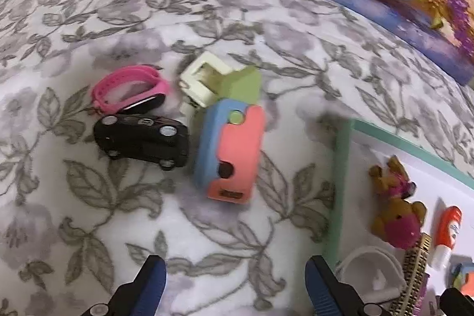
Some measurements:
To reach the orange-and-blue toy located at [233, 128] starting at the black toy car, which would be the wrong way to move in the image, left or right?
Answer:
Left.
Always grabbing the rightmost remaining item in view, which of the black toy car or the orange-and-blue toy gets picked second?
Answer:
The black toy car.
